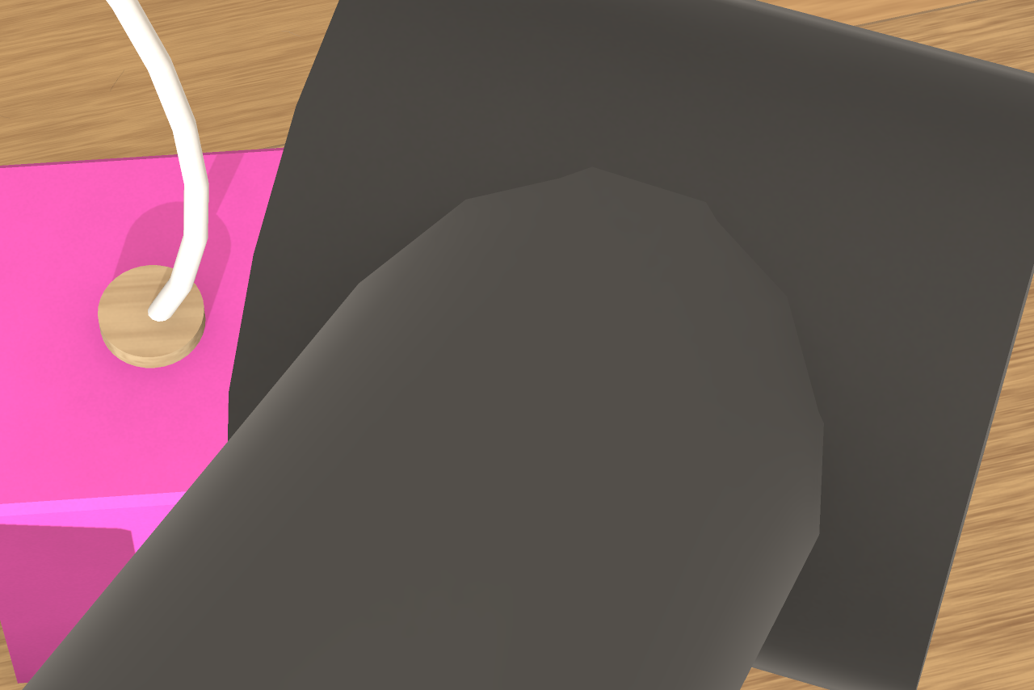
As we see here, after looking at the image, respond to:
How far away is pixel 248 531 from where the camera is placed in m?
0.37

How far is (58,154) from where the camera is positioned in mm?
1469

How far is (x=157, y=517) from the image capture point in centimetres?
79.1

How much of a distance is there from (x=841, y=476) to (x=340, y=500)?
8.9cm

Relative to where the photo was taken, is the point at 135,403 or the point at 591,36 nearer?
the point at 591,36

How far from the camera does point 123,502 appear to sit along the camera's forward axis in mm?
786

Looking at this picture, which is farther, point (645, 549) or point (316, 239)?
point (316, 239)

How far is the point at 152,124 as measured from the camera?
146.7cm

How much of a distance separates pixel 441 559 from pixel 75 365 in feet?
1.46

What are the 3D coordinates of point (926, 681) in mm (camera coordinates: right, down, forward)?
(100, 82, 868)

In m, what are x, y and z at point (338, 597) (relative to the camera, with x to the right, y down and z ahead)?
(-0.018, 0.025, 0.356)

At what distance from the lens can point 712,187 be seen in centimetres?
44.1

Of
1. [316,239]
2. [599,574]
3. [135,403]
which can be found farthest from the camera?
[135,403]

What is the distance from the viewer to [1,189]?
82.3 centimetres

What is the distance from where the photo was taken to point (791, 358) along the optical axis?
1.420 ft

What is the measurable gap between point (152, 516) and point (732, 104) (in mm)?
367

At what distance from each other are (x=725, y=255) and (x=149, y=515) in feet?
1.23

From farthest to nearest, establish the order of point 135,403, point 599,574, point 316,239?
point 135,403
point 316,239
point 599,574

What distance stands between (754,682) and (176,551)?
20.02 inches

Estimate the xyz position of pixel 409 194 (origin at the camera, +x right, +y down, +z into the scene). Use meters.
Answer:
(-0.013, -0.019, 0.443)

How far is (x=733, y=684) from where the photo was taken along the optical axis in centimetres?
40.8

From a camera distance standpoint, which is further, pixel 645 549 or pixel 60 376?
pixel 60 376

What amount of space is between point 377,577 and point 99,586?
46.7cm
